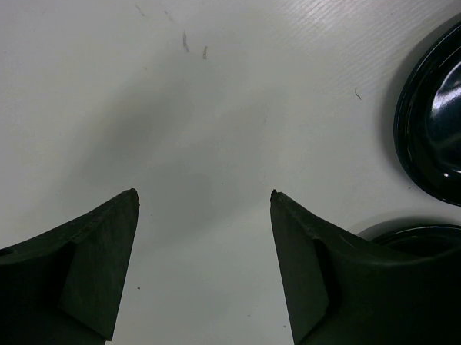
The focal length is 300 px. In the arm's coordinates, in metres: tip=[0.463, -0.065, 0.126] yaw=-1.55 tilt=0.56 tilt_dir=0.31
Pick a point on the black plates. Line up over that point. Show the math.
Black plates: pixel (434, 130)
Spot straight below the gripper: (232, 138)
Error right in the image ≈ 0.151 m
Error up in the image ≈ 0.014 m
Image right, in the arm's axes = (cos(yaw), sin(yaw)) = (cos(-1.55), sin(-1.55)) = (0.021, -1.000)
Image up, in the arm's axes = (-sin(yaw), cos(yaw)) = (1.000, 0.021)
Move = error right · image right + error up · image up = 0.151 · (0.021, -1.000) + 0.014 · (1.000, 0.021) = (0.017, -0.151) m
Goal = tip + move = (0.463, -0.065) + (0.017, -0.151) = (0.480, -0.216) m
Distance to move = √(0.017² + (-0.151)²) = 0.152 m
Lined up before the move (within 0.02 m)? 0.152 ≥ 0.02, so no
